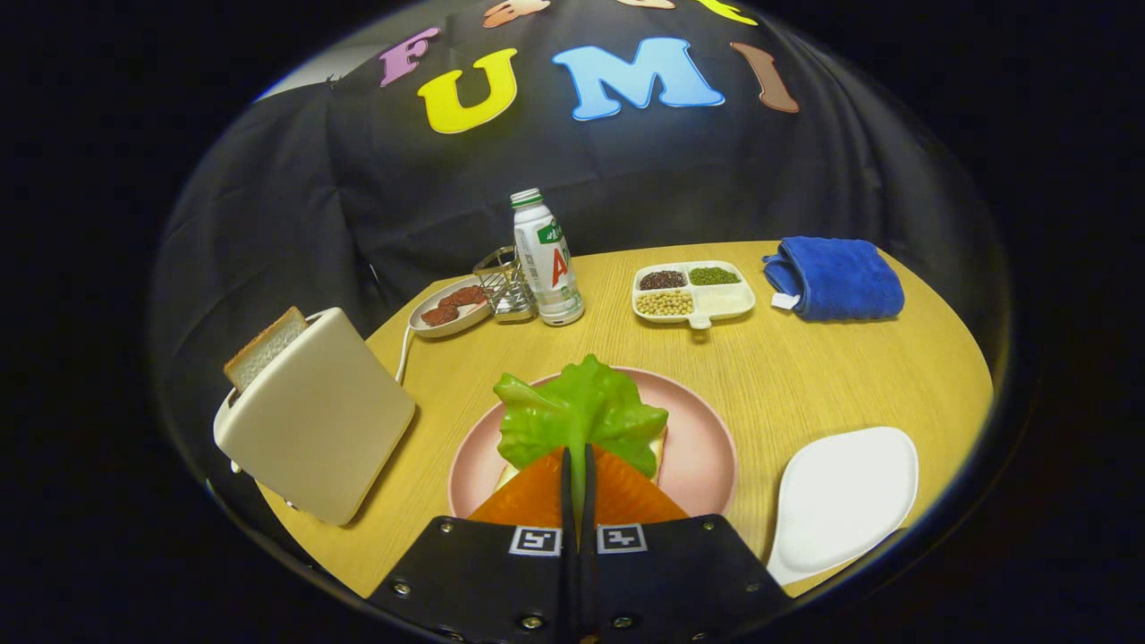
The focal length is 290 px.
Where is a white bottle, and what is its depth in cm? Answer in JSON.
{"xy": [547, 260], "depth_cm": 34.8}
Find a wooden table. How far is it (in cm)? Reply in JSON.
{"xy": [806, 376], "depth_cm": 22.1}
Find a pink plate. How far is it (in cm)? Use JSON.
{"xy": [701, 448], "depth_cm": 18.5}
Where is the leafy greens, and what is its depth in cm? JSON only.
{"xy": [577, 410], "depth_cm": 16.0}
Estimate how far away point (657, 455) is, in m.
0.181
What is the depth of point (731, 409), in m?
0.223
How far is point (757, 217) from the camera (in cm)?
57.1
